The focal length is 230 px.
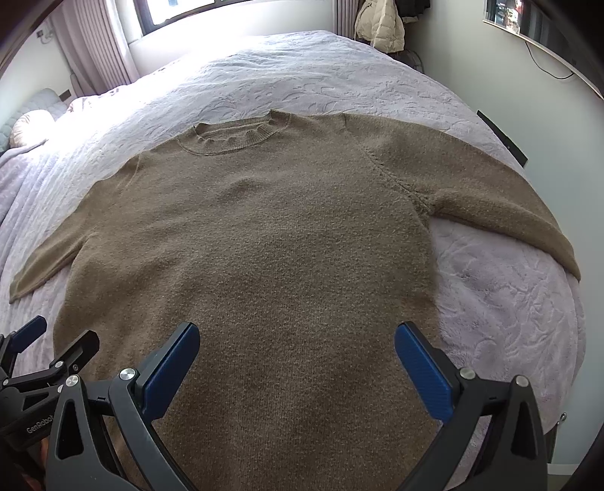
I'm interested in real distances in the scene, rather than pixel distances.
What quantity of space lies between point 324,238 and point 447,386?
13.3 centimetres

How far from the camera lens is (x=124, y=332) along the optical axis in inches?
6.05

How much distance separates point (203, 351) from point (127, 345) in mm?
82

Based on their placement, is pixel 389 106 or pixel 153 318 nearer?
pixel 153 318

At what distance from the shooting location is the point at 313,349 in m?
0.133

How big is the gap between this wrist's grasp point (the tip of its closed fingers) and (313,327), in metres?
0.016

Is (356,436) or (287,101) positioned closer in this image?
(356,436)

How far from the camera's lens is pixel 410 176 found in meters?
0.190

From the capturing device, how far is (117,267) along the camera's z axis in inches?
7.12

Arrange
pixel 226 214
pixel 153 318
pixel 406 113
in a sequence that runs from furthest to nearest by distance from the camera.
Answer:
pixel 406 113 → pixel 226 214 → pixel 153 318

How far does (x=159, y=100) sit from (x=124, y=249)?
0.550m

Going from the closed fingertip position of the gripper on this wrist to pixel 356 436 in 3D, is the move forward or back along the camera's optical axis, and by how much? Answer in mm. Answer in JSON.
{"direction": "back", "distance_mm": 24}

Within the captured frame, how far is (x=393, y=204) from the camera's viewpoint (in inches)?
6.96

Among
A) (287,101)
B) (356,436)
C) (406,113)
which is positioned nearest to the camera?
(356,436)

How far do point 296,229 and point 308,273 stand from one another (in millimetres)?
40

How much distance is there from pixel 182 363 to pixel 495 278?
0.219m

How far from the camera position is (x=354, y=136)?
24.1cm

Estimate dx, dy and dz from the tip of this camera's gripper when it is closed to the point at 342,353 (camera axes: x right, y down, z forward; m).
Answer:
(0.026, 0.022, 0.001)

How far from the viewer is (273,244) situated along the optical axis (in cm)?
17.6

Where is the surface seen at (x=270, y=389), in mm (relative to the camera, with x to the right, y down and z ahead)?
(-16, 81, 125)

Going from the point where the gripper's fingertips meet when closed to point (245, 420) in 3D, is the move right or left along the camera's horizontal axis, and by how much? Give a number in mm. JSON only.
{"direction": "left", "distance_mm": 33}

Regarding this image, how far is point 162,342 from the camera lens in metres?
0.141

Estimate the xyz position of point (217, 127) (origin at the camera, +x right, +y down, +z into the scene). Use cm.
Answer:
(-12.1, -19.8, 30.0)

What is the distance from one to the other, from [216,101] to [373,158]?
1.067 feet

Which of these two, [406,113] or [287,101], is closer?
[406,113]

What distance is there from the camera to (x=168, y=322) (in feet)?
0.491

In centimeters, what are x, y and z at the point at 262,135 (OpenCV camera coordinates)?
(-4.4, -15.6, 26.9)
